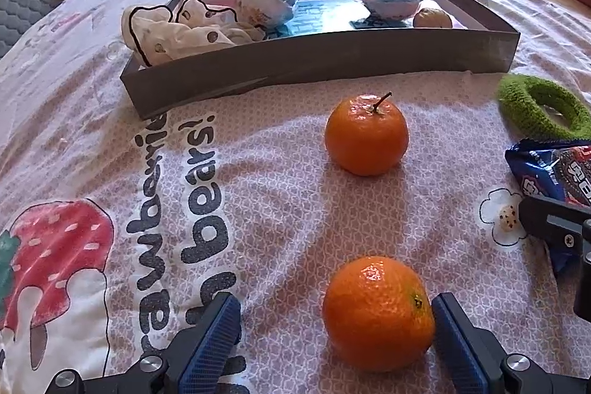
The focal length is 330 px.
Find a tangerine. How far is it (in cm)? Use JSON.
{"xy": [376, 310], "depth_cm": 9.3}
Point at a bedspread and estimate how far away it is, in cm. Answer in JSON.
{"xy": [80, 229], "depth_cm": 13.1}
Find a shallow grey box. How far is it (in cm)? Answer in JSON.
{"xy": [485, 46], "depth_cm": 20.8}
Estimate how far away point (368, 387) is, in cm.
10.1
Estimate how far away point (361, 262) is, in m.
0.109
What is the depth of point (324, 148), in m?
0.163
